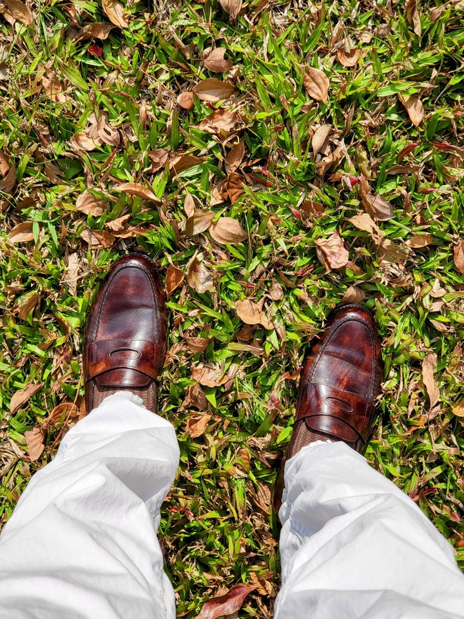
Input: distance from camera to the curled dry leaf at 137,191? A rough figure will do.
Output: about 0.69 m
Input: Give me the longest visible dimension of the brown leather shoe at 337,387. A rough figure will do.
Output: about 0.28 m
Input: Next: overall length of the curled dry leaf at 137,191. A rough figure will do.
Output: about 0.06 m
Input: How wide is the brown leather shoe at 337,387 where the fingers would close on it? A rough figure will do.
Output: about 0.10 m
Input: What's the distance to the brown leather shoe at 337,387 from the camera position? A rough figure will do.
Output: about 0.70 m
